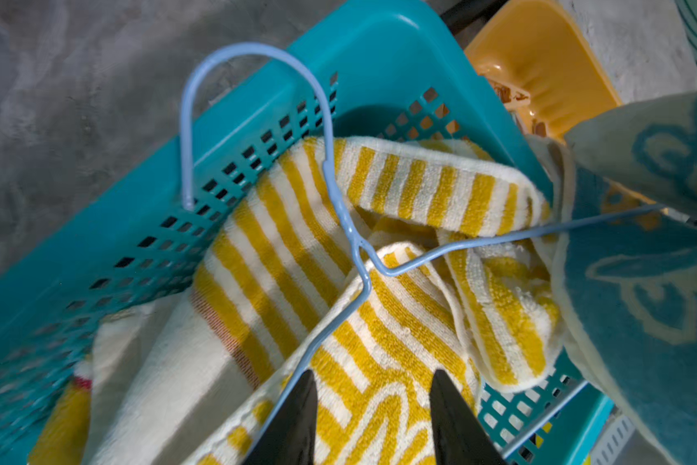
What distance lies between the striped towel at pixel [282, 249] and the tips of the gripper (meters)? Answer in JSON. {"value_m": 0.087}
